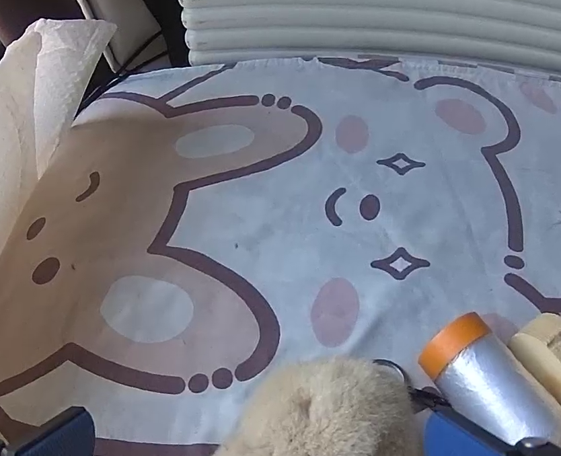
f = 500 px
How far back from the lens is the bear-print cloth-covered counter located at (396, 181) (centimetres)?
Roughly 37.9 centimetres.
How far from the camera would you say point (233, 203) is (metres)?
Roughly 0.373 metres.
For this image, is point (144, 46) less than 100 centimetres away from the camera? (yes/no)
Yes.
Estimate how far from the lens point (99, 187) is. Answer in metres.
Roughly 0.400 metres.
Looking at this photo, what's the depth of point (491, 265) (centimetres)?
Roughly 32.3 centimetres.
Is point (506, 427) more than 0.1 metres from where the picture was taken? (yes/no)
Yes.
